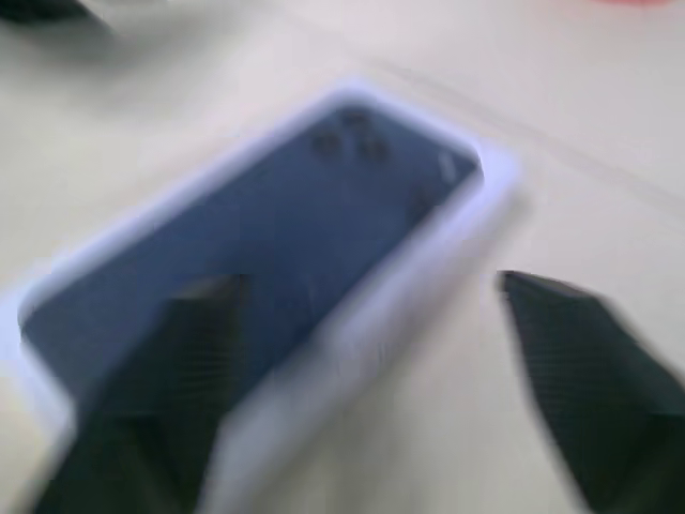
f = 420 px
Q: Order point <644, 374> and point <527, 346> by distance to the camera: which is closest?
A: Point <644, 374>
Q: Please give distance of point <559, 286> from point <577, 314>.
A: 0.6 inches
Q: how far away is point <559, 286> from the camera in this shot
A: 3.4 inches
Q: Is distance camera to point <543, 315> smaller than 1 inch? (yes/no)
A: No
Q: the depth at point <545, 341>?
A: 3.2 inches
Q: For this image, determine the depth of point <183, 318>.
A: 2.8 inches
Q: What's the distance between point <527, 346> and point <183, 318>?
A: 2.8 inches
